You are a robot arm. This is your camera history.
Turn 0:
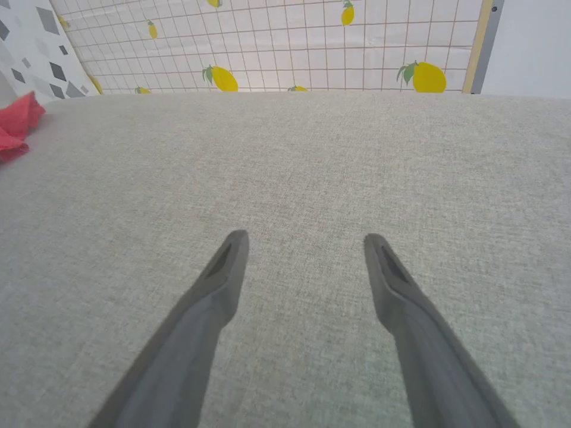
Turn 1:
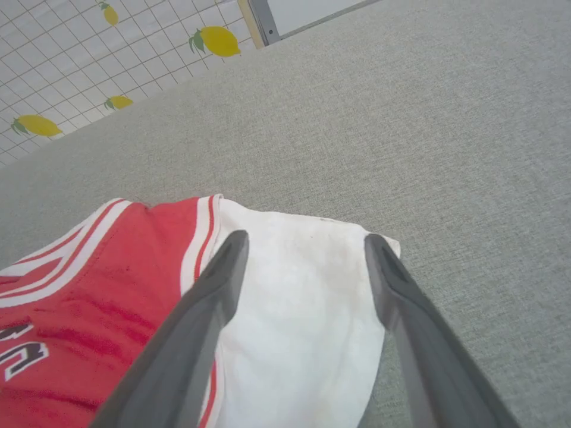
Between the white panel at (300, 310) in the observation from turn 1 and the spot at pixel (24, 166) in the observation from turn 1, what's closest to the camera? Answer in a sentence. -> The white panel at (300, 310) in the observation from turn 1 is nearer.
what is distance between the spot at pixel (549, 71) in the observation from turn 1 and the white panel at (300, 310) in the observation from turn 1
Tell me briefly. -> Estimated: 24.2 cm.
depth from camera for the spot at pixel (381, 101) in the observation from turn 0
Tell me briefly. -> 28.1 cm, roughly.
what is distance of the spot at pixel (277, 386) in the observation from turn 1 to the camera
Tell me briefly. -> Roughly 13.9 cm from the viewpoint.
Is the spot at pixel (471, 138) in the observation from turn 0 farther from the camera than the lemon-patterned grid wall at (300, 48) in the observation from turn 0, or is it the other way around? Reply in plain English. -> the lemon-patterned grid wall at (300, 48) in the observation from turn 0
